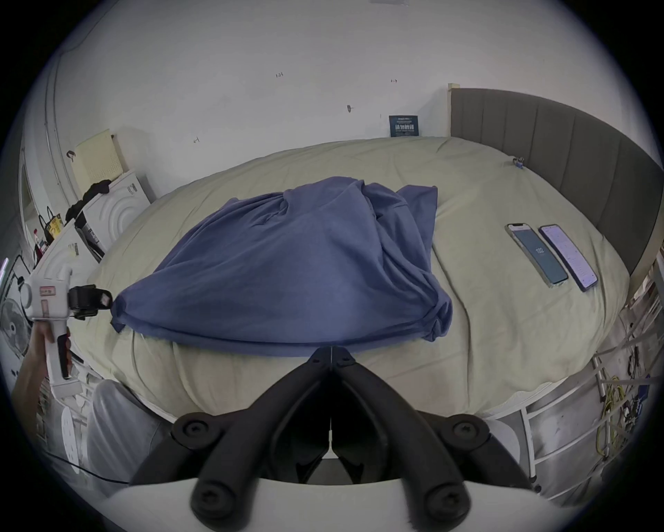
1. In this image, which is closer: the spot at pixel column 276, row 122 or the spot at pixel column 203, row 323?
The spot at pixel column 203, row 323.
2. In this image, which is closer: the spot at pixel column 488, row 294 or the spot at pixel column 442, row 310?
The spot at pixel column 442, row 310.
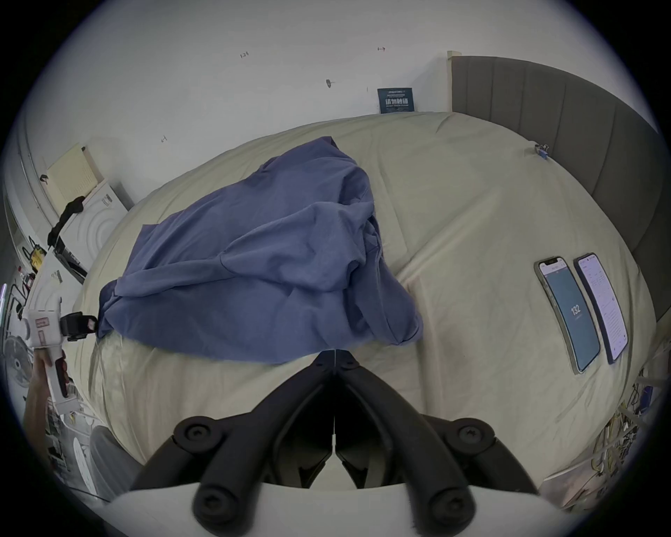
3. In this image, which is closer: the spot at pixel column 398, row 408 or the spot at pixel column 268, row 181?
The spot at pixel column 398, row 408.
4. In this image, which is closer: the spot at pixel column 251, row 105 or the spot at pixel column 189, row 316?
The spot at pixel column 189, row 316.
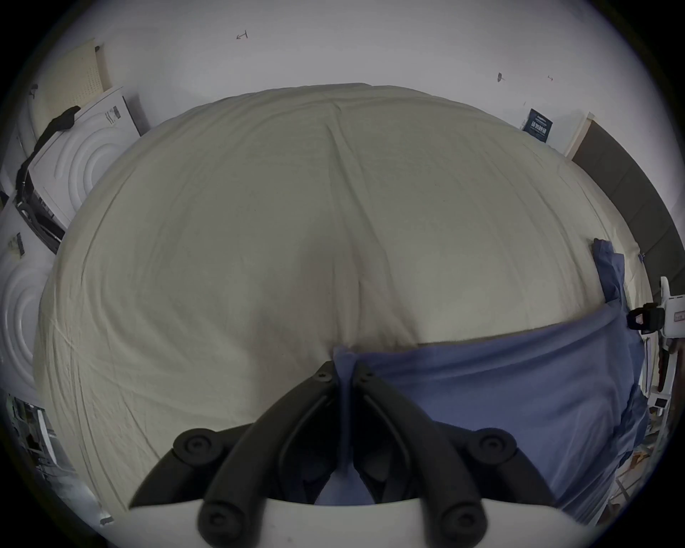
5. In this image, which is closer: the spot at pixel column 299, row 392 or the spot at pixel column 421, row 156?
The spot at pixel column 299, row 392.
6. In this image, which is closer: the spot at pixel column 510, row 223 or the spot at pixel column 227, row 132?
The spot at pixel column 510, row 223.
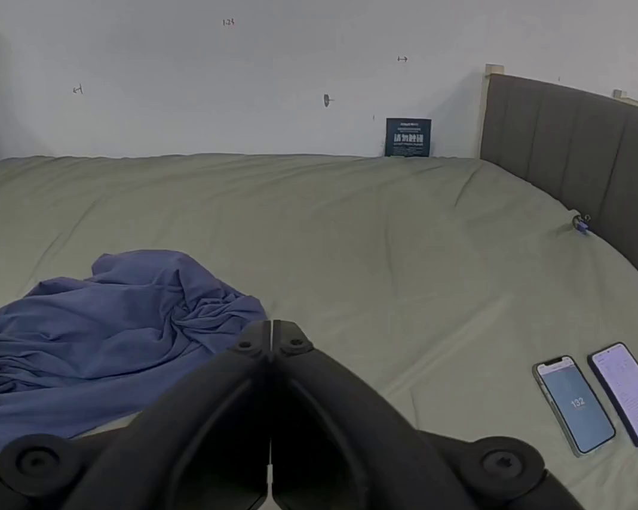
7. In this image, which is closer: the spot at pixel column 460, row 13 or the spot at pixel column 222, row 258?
The spot at pixel column 222, row 258.
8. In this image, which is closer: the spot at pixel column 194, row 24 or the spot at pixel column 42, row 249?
The spot at pixel column 42, row 249.
